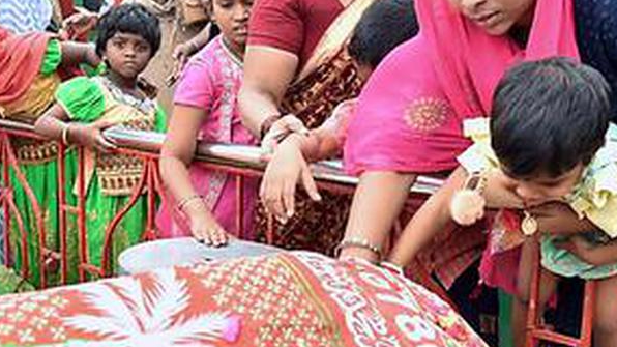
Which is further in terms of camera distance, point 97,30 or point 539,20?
point 97,30

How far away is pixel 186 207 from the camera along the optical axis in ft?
8.13

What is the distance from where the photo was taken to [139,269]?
215cm

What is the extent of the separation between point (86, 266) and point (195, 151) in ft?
2.36

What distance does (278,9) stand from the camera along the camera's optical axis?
2472 millimetres

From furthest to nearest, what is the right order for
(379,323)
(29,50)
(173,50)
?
1. (173,50)
2. (29,50)
3. (379,323)

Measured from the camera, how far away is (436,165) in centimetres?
205

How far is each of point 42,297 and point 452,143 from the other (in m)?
0.99

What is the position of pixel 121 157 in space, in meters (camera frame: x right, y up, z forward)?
(-0.59, 0.05, 3.05)

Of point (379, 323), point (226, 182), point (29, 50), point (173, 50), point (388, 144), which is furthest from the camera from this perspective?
point (173, 50)

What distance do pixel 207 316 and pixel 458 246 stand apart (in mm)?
958

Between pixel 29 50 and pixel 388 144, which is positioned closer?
pixel 388 144

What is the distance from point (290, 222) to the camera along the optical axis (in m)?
2.64

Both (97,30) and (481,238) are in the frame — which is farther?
(97,30)

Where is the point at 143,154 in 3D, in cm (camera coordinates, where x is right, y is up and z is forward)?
(-47, 5, 274)

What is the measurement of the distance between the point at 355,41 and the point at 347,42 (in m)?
0.06

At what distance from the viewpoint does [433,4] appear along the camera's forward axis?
192cm

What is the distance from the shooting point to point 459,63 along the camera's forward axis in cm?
192

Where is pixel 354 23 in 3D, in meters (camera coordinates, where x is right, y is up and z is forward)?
(0.11, 0.37, 2.41)

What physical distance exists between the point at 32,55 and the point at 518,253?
1876 millimetres

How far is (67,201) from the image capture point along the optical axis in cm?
318

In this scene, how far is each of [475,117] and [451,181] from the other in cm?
14

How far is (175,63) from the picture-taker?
183 inches
